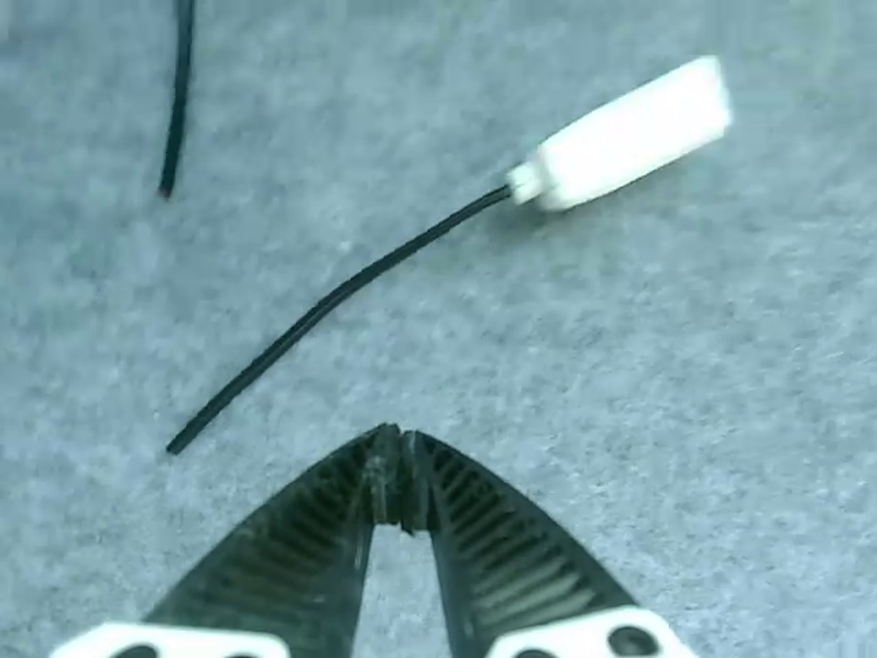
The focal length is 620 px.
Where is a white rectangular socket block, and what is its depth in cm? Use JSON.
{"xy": [674, 115], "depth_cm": 16.2}
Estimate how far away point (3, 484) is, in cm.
19.5
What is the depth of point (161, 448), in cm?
19.7
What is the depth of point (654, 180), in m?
0.193
